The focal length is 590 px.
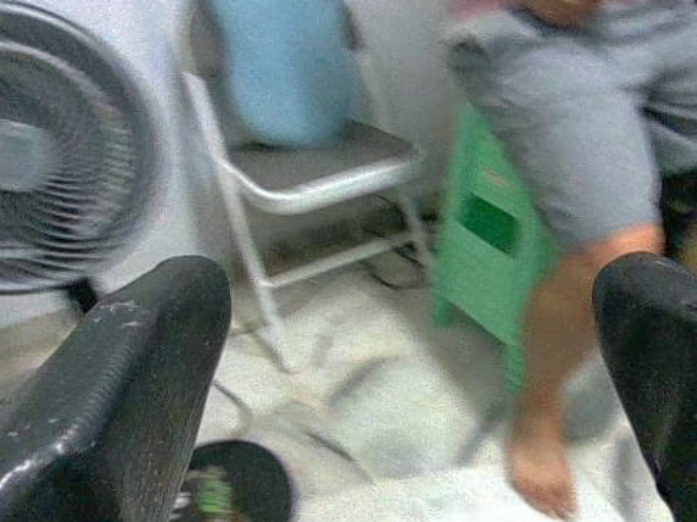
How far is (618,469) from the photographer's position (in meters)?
0.97

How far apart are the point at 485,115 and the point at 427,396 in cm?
55.7

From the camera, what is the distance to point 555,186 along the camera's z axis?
2.445 feet

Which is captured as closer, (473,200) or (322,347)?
(473,200)

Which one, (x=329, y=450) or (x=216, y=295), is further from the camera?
(x=329, y=450)

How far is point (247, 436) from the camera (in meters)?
1.08

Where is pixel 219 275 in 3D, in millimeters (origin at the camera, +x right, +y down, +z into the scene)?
(-22, 2, 100)

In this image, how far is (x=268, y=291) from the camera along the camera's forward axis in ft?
3.92

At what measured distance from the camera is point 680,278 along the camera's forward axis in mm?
82

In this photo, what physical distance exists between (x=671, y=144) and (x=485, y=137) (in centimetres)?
29.6

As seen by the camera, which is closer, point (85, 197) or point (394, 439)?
point (85, 197)

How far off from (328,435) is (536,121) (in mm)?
662

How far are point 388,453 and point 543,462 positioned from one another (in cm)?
26.7

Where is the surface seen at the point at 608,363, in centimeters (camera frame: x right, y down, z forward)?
(4.4, 1.7, 9.5)

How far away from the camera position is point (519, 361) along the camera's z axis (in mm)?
1065

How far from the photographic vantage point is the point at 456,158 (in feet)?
3.52

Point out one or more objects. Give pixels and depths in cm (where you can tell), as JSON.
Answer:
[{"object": "stool", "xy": [489, 232], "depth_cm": 106.9}, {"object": "chair cushion", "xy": [275, 38]}]

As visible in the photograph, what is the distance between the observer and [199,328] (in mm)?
88
